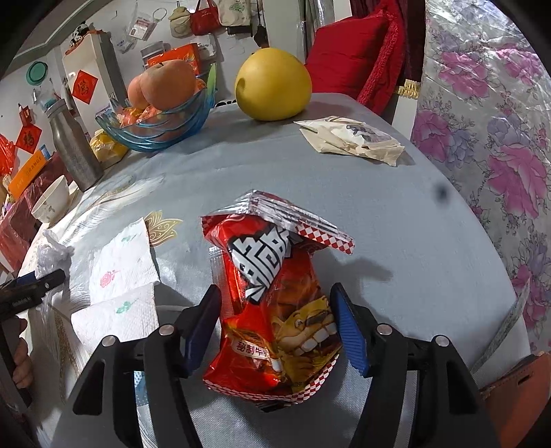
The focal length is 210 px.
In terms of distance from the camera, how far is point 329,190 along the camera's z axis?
0.605 ft

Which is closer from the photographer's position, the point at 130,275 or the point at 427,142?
the point at 130,275

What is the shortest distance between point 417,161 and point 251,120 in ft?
0.888

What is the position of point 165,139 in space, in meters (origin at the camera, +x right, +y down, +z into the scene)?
(-0.181, -0.155, 0.285)

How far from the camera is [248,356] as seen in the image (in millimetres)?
80

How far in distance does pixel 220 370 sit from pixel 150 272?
0.108m

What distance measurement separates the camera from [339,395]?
84 millimetres

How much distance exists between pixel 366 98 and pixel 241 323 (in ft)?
2.196

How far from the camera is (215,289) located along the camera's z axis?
0.103 metres

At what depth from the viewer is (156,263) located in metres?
0.154

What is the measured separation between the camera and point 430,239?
137mm

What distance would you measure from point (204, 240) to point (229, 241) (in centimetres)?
8.8

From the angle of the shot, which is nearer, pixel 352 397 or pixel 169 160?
pixel 352 397

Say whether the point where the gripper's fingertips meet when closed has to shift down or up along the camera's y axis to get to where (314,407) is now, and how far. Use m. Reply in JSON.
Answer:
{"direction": "down", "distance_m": 0.053}

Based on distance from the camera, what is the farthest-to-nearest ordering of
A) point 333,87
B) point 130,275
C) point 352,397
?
point 333,87 > point 130,275 > point 352,397

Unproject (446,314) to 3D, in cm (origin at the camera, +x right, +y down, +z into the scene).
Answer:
(11.3, 5.2, 9.9)

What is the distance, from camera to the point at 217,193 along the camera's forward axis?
0.200 meters

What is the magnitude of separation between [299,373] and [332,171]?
0.592ft

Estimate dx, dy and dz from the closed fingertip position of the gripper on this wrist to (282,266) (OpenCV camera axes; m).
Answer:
(0.002, -0.022, -0.032)

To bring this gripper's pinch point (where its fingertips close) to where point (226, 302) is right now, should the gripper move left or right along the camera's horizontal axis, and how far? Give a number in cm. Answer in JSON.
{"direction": "left", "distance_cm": 2.7}

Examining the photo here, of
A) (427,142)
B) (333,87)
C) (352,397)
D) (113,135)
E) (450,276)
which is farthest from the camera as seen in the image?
(333,87)

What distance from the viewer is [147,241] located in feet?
0.554

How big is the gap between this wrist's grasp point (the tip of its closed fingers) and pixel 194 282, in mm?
60

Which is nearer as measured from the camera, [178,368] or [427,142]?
[178,368]

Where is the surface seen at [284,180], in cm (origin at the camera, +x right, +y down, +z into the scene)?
(0.7, -5.3, 20.1)

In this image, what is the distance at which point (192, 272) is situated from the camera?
14.5 centimetres

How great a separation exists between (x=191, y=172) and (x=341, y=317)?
0.227m
